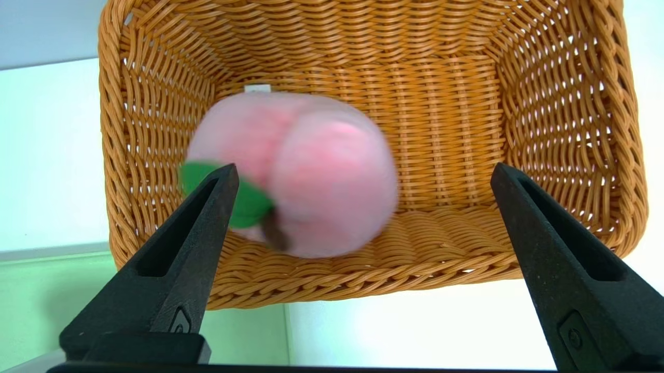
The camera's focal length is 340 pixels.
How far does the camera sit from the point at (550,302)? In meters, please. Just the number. 0.085
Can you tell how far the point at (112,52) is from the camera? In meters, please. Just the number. 0.195
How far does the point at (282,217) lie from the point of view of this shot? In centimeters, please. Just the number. 17.0
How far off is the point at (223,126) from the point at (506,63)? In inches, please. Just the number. 8.2
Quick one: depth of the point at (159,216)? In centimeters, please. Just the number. 21.1
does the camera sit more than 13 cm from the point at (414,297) yes
